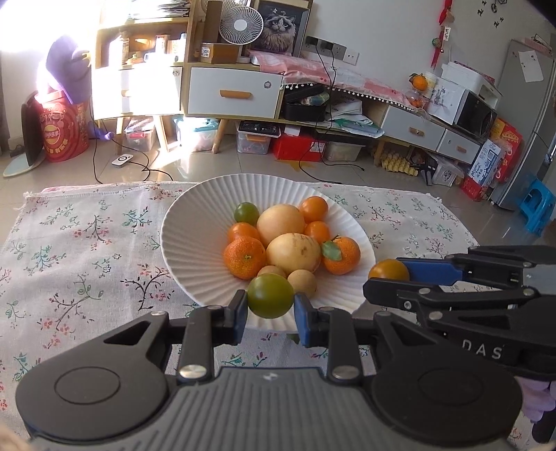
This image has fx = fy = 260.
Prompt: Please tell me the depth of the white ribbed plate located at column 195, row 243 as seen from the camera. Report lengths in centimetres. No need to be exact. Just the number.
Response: 24

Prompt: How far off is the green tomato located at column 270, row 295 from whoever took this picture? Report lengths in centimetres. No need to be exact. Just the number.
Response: 14

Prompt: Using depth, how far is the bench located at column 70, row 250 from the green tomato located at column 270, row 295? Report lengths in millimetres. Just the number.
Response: 234

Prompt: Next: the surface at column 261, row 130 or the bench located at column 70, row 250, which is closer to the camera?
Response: bench located at column 70, row 250

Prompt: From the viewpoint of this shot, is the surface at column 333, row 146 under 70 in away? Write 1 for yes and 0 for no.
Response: 1

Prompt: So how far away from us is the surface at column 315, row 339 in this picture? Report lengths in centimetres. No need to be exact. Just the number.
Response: 10

